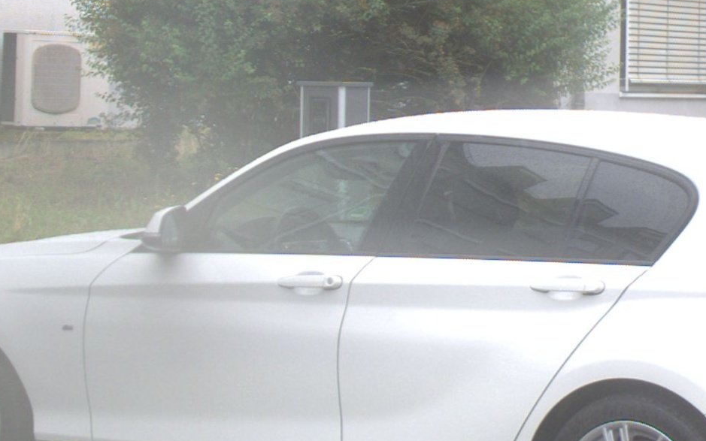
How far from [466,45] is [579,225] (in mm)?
8312

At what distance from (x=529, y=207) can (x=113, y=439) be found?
5.76 ft

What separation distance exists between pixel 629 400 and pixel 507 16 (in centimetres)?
813

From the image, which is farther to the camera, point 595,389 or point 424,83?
point 424,83

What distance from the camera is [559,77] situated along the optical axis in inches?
648

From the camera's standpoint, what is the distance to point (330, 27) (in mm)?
15329

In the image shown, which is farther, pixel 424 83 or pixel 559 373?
pixel 424 83

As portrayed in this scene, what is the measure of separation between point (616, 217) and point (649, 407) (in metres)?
0.57

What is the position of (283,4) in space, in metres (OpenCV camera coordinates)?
(-0.41, -1.26, 15.19)

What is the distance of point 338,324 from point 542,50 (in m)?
8.23

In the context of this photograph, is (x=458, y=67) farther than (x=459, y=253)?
Yes

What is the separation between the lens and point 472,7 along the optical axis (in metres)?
15.7

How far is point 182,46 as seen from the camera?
15329 millimetres

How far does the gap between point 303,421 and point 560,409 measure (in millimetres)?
974

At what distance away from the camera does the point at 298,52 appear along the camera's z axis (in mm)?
15476

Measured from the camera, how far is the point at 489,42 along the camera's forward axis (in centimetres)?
1588

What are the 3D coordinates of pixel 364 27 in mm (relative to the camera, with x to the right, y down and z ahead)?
(69, -1146, 15380)

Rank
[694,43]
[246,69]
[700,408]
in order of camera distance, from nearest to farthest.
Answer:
1. [700,408]
2. [246,69]
3. [694,43]

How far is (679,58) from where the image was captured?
2886cm

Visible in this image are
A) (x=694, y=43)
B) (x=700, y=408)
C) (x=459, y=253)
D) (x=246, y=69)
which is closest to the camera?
(x=700, y=408)

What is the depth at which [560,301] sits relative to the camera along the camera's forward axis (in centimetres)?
765

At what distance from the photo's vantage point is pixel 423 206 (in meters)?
7.87

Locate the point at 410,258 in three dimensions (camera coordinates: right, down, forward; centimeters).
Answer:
(18, 12, 806)
